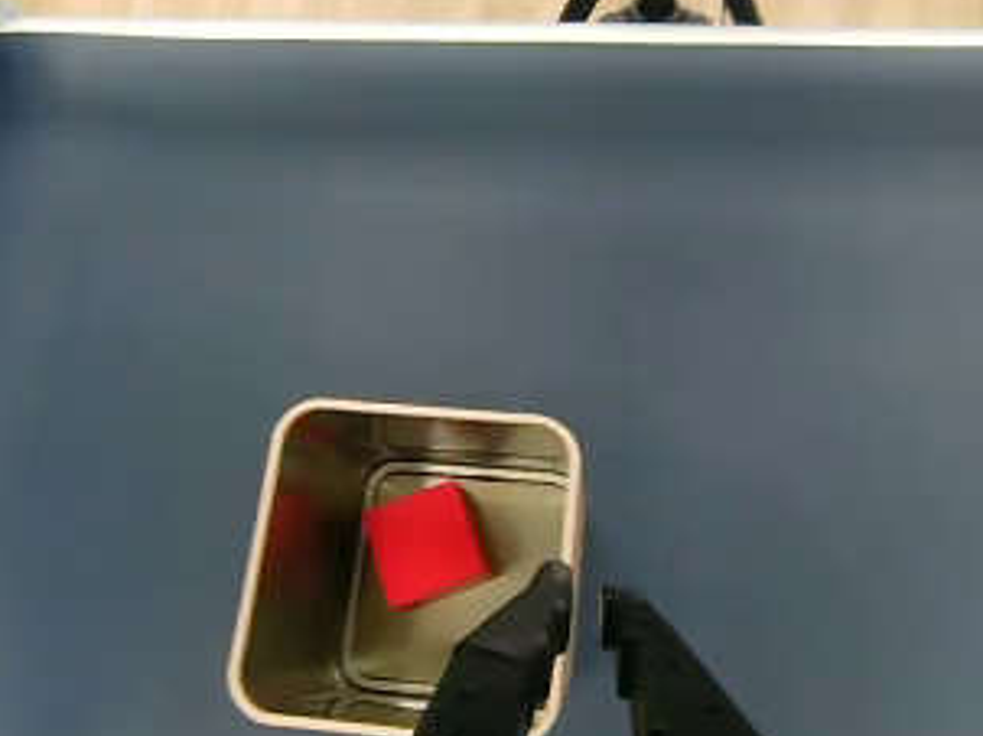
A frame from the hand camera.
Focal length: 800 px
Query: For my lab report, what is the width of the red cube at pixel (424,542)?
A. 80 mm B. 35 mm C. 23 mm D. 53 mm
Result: B
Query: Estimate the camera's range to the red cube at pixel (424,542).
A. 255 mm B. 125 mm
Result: A
